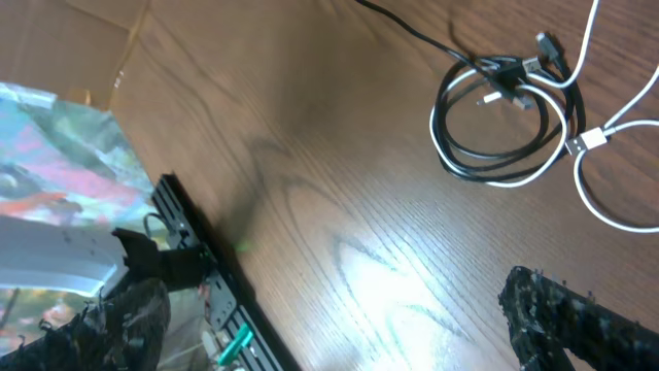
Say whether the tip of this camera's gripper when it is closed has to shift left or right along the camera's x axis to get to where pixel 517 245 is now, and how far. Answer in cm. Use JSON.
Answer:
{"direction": "right", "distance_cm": 17.3}

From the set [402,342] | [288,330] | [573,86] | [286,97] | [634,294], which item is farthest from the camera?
[286,97]

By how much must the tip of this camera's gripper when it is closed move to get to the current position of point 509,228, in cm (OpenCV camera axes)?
(16.8, 0.6, 21.0)

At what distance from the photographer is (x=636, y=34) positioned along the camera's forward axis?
262 mm

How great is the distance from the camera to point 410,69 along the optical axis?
1.214 ft

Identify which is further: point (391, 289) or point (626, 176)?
point (391, 289)

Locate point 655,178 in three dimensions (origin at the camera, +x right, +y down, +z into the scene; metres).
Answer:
(0.249, -0.004, 0.251)

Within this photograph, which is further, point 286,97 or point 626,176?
point 286,97

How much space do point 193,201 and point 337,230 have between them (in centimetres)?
30.7

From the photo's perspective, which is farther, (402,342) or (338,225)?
(338,225)

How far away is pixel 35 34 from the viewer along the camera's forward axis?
66.2 cm

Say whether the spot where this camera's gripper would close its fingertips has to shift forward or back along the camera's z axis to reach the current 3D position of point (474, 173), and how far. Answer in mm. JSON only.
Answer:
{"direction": "forward", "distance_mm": 230}

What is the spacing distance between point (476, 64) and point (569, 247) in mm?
188

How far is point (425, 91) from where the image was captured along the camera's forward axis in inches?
14.10

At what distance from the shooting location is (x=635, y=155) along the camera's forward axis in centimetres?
25.8

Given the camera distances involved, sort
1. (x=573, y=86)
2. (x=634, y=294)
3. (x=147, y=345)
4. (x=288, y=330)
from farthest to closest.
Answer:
1. (x=288, y=330)
2. (x=573, y=86)
3. (x=634, y=294)
4. (x=147, y=345)

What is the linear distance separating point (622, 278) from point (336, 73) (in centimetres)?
35.0

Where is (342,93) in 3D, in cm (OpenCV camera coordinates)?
(2.0, -11.4, 42.0)

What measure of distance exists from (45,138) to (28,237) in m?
0.63

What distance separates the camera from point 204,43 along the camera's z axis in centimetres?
60.1

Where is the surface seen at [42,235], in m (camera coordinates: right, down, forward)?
(-0.289, 0.053, 0.337)

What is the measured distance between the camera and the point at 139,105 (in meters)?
0.73

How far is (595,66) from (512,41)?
0.07m

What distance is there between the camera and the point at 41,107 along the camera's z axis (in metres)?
0.75

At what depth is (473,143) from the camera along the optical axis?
0.33m

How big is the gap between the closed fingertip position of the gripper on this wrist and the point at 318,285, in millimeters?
342

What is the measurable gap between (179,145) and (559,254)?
60.2 cm
